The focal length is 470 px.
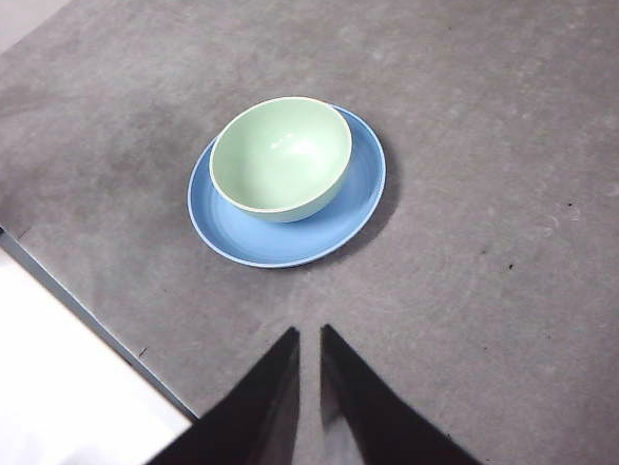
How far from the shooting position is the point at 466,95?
0.506 metres

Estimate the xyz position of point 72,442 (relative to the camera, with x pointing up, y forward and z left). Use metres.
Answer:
(-0.176, 0.401, 0.199)

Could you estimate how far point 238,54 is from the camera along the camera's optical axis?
0.614m

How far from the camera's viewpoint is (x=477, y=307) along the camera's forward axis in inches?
15.43

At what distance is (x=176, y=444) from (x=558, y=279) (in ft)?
1.277

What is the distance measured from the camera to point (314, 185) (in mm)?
467

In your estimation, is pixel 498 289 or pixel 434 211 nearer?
pixel 498 289

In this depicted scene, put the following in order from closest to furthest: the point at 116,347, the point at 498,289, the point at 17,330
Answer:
the point at 498,289 < the point at 116,347 < the point at 17,330

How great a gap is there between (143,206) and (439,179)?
31.2 cm

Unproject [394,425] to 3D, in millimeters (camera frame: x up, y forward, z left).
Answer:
(-31, 77, -14)

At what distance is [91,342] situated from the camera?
445 millimetres

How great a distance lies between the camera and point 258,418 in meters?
0.080

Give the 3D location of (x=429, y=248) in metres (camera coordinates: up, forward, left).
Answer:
(-0.014, 0.426, -0.107)

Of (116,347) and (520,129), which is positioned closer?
(116,347)

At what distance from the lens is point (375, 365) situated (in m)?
0.384

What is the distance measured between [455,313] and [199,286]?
233 millimetres

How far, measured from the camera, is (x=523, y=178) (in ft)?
1.455

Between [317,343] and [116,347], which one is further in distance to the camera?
[116,347]

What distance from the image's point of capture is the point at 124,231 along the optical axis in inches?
19.86

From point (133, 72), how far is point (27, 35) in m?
0.235

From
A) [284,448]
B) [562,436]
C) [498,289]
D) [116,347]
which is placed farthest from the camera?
[116,347]

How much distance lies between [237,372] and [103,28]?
0.565m

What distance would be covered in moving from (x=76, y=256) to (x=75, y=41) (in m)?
0.376
